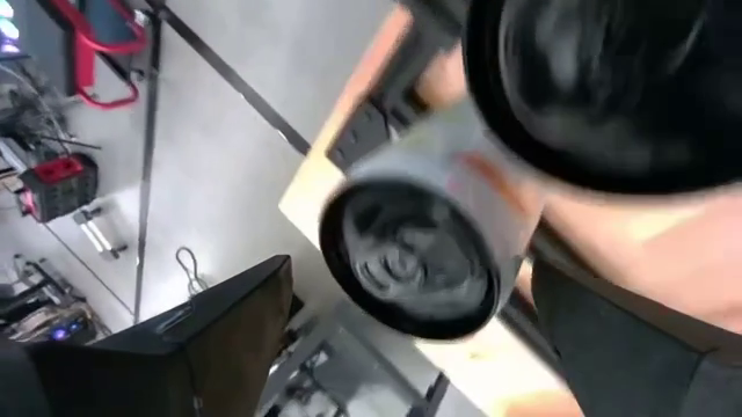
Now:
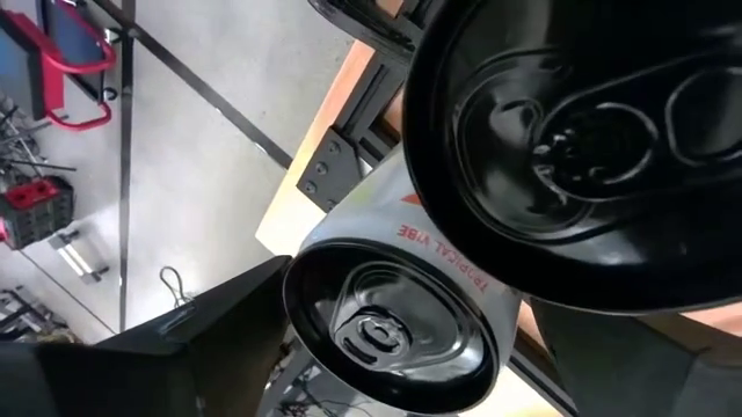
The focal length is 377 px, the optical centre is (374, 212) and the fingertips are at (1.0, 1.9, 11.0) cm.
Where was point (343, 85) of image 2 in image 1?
[379, 55]
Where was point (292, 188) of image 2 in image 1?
[320, 157]
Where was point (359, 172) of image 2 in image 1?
[388, 138]
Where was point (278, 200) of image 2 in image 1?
[303, 172]
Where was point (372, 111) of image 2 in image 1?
[405, 82]
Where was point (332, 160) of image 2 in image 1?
[362, 128]
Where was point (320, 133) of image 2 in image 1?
[352, 103]
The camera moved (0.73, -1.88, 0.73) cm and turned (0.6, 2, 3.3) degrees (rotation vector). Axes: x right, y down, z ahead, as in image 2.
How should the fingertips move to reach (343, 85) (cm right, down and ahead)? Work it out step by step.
Same point in image 1: (379, 55)
Lens distortion: small
Without the rotation = (379, 55) rotated by (-0.6, -2, -3.3) degrees = (357, 60)
Disparity in y = 60 − 85 = -25 px
Pixels from centre = 60 − 212 = -152 px
Depth = (focal length × move down − pixels from centre × move ahead) / disparity = (377 × (-1.88) − (-152) × 0.73) / (-25) = (-708.76 − (-110.96)) / (-25) = -597.8 / (-25) = 23.9 cm
Right of the camera = (x − centre x) × depth / focal length = (343 − 374) × 23.9 / 377 = -2.0 cm
Down from the camera = (y − centre y) × depth / focal length = (85 − 212) × 23.9 / 377 = -8.1 cm
Offset = (right, down, depth) − fingertips = (-2.0, -8.1, 23.9) − (1.0, 1.9, 11.0) = (-3.0, -10.0, 12.9) cm
Would closing now pinch that exact spot? no
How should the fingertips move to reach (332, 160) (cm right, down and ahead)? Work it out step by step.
Same point in image 1: (362, 128)
Lens distortion: small
Without the rotation = (362, 128) rotated by (-0.6, -2, -3.3) degrees = (344, 133)
Disparity in y = 133 − 160 = -27 px
Pixels from centre = 133 − 212 = -79 px
Depth = (focal length × move down − pixels from centre × move ahead) / disparity = (377 × (-1.88) − (-79) × 0.73) / (-27) = (-708.76 − (-57.67)) / (-27) = -651.09 / (-27) = 24.1 cm
Right of the camera = (x − centre x) × depth / focal length = (332 − 374) × 24.1 / 377 = -2.7 cm
Down from the camera = (y − centre y) × depth / focal length = (160 − 212) × 24.1 / 377 = -3.3 cm
Offset = (right, down, depth) − fingertips = (-2.7, -3.3, 24.1) − (1.0, 1.9, 11.0) = (-3.7, -5.2, 13.1) cm
Would closing now pinch that exact spot? no
